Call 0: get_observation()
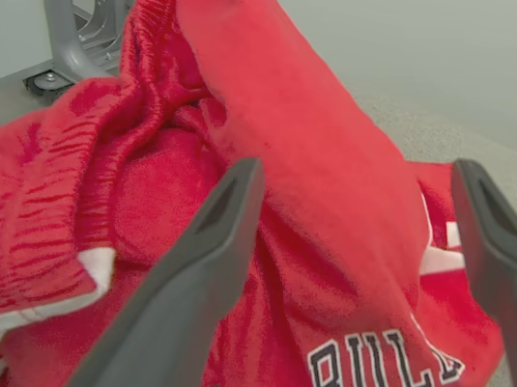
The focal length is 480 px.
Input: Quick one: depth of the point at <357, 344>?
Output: Approx. 5.3 inches.
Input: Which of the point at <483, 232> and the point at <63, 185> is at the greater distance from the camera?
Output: The point at <63, 185>.
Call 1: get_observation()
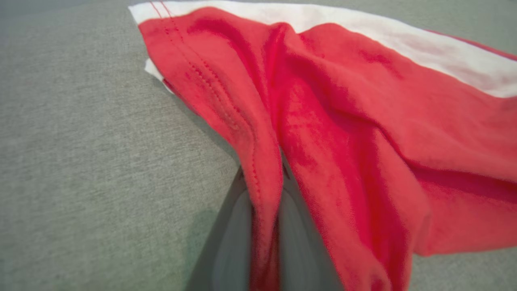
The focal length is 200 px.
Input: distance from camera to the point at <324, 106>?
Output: Approx. 4.6 inches.
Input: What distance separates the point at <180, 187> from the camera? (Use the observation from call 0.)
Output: Approx. 6.3 inches.
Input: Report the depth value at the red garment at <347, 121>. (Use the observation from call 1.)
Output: Approx. 4.4 inches.
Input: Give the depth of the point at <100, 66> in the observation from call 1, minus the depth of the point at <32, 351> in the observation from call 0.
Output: -1.6 inches.
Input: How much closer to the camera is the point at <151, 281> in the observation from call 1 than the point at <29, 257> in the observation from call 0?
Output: 2.0 inches.
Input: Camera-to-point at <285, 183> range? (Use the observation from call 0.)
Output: Approx. 5.4 inches.
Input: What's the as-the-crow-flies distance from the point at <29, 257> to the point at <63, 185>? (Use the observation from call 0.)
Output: Approx. 0.9 inches.
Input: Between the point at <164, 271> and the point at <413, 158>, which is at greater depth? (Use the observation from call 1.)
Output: The point at <413, 158>.
